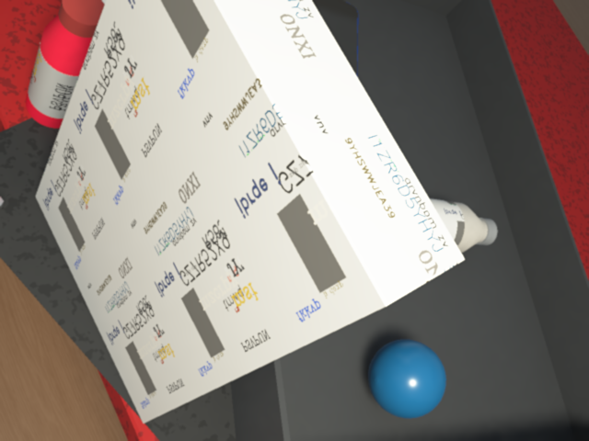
At what distance from the camera does the ball at [407, 378] appear? -> Measured from the camera, the ball at [407, 378] is 49.1 cm away.
What distance is there between the bottle at [62, 60] and the box at [228, 193]? -> Taking depth into account, the bottle at [62, 60] and the box at [228, 193] are 23.4 cm apart.
Can you measure the ball at [407, 378] to the point at [100, 197]? -> A string stretched from the ball at [407, 378] to the point at [100, 197] would measure 28.3 cm.
